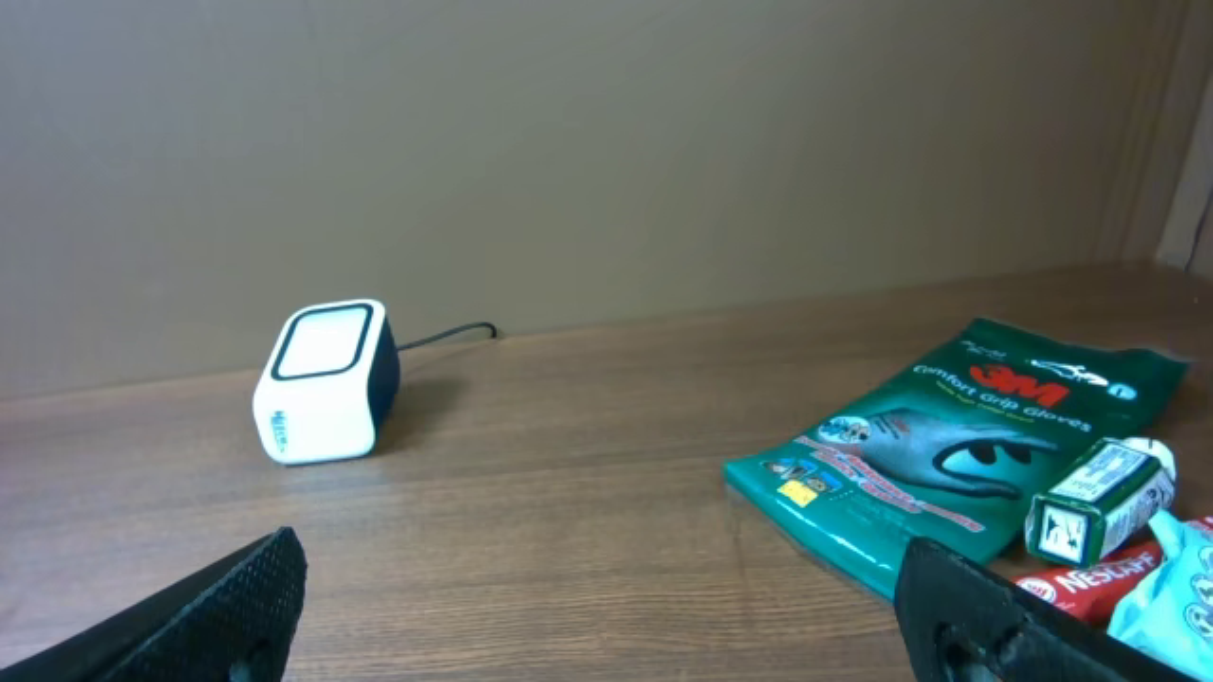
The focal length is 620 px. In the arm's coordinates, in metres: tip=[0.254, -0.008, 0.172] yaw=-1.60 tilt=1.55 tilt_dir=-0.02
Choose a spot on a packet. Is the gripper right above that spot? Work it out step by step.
Packet: pixel (929, 463)
Spot straight below the gripper: below the picture
Offset right in the picture ≈ 0.172 m
Offset up in the picture ≈ 0.225 m
Picture right, in the arm's axes = (cos(yaw), sin(yaw)) = (cos(-1.60), sin(-1.60)) = (-0.029, -1.000)
Picture up, in the arm's axes = (-sin(yaw), cos(yaw)) = (1.000, -0.029)
Move = offset right * picture right + offset up * picture up = 0.172 * (-0.029, -1.000) + 0.225 * (1.000, -0.029) = (0.220, -0.179) m
Goal = tip + move = (0.254, -0.008) + (0.220, -0.179) = (0.474, -0.187) m
Distance to move = sqrt(0.220^2 + (-0.179)^2) = 0.284 m
Lined up (within 0.02 m)? 0.284 >= 0.02, so no
